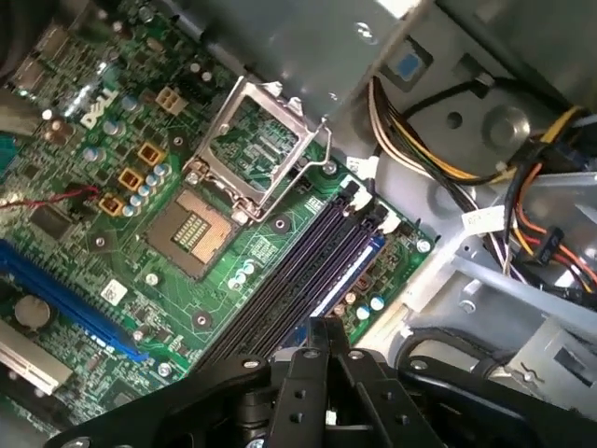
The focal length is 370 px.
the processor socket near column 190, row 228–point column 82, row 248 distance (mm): 66
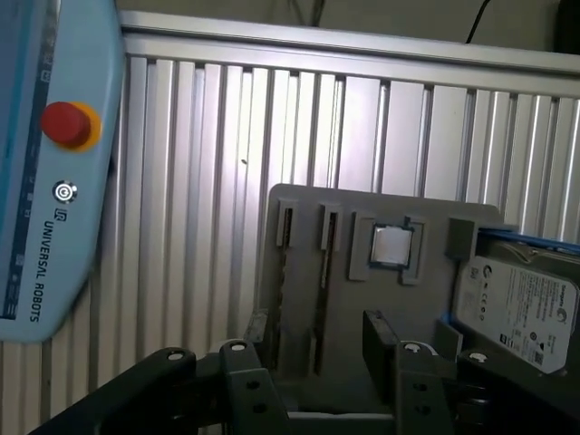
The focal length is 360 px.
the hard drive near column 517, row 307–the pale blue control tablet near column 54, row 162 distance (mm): 347
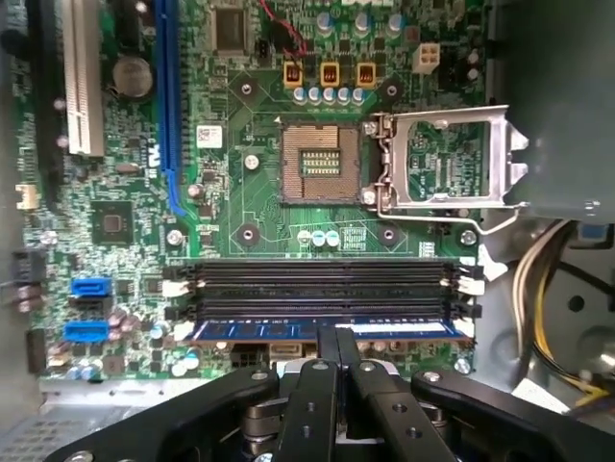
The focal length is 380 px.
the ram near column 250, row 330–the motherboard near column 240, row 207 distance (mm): 64
